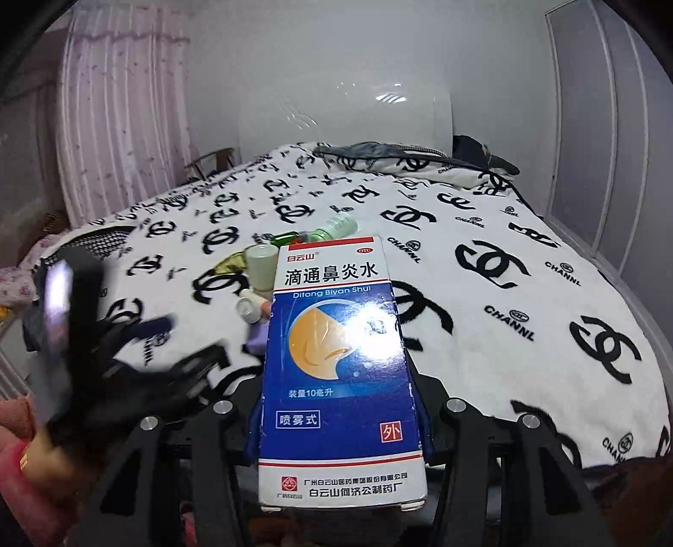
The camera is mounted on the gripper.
range to pixel (x=398, y=72): 159.9 cm
distance from camera to pixel (x=295, y=397): 8.0 cm
farther from camera (pixel (x=527, y=312) vs pixel (x=345, y=356)): pixel (x=527, y=312)
pixel (x=345, y=356) ↔ pixel (x=154, y=329) distance: 21.8 cm
